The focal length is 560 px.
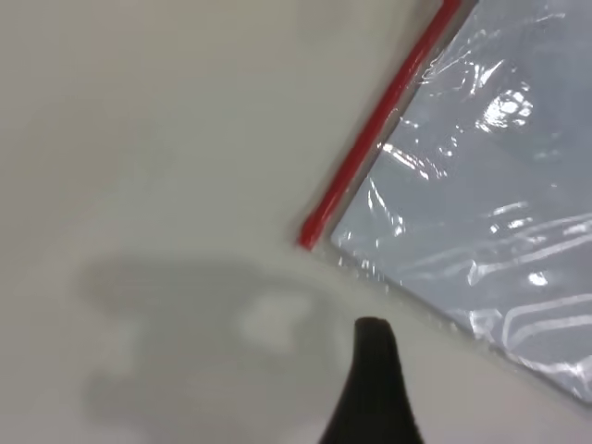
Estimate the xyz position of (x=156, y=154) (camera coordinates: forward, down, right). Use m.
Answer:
(0.324, -0.043, -0.083)

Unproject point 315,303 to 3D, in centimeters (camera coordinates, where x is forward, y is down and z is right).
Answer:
(33.1, 4.4, 0.8)

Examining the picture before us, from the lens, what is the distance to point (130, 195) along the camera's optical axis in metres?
0.319

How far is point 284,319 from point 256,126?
115 mm

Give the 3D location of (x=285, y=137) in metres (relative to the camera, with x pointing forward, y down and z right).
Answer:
(0.338, -0.055, -0.010)

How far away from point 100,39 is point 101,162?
7.1cm

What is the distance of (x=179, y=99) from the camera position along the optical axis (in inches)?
12.98

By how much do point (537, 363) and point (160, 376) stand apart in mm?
227

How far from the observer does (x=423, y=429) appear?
0.337 m

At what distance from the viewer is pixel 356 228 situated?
0.339 metres

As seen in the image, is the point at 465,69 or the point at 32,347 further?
the point at 465,69

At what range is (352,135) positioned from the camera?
346 millimetres

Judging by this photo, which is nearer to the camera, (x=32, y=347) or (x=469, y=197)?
(x=32, y=347)

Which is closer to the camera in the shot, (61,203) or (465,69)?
(61,203)

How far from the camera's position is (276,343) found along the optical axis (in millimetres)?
325

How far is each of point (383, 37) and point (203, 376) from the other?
0.232 meters

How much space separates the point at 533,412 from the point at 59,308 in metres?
0.284

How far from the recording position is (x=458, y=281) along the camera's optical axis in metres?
0.348

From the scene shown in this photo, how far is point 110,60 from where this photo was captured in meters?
0.324

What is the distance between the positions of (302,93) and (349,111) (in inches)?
1.19

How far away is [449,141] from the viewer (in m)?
0.357
